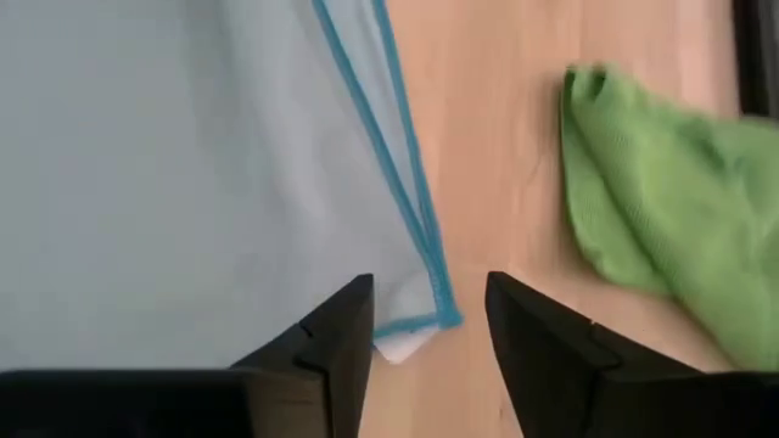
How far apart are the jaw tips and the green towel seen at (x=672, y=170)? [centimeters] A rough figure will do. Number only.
20

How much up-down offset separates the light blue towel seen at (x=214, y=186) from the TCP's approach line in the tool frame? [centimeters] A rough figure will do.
up 1

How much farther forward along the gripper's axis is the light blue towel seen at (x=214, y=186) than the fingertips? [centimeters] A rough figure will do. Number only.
7

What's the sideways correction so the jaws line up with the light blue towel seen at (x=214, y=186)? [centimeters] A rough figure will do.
left 9

